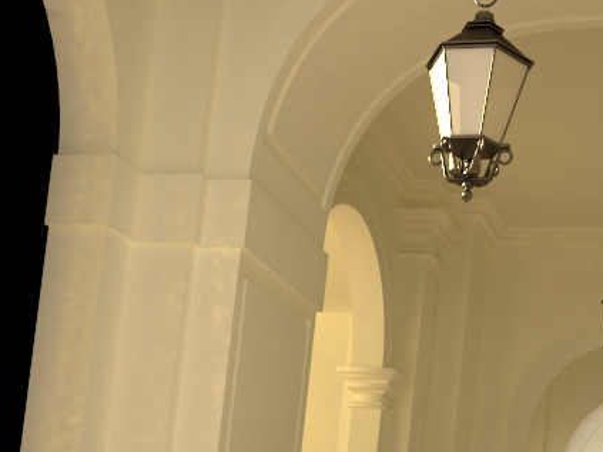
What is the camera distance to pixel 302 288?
879cm

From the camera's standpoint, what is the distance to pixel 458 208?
50.8 ft

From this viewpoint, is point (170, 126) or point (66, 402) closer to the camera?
point (66, 402)

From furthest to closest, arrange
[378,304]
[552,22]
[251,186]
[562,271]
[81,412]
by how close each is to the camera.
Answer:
[562,271] > [378,304] > [552,22] > [251,186] > [81,412]

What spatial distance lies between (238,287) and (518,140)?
6.46m

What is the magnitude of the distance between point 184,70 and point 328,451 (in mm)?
13568

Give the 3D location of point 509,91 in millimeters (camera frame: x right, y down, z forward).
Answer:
(940, -588, 5861)

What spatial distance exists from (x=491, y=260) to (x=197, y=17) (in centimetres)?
869

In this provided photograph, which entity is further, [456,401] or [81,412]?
[456,401]

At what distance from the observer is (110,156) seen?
311 inches

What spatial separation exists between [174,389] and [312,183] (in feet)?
6.82

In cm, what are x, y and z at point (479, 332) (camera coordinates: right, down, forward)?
(225, 132, 1588)

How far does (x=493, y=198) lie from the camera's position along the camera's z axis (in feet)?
50.3

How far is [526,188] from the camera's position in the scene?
1489 cm

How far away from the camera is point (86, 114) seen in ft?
26.5

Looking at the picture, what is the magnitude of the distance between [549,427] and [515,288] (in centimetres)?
462

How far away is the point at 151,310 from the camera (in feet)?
25.8

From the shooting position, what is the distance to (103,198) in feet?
25.6

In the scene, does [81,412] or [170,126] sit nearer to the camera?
[81,412]

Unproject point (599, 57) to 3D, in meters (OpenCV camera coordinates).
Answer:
(2.67, -1.47, 11.66)

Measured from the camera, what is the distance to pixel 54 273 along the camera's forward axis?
25.7 feet

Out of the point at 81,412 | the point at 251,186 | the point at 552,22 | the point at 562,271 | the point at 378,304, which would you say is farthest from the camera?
the point at 562,271

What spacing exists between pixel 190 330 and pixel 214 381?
37 centimetres
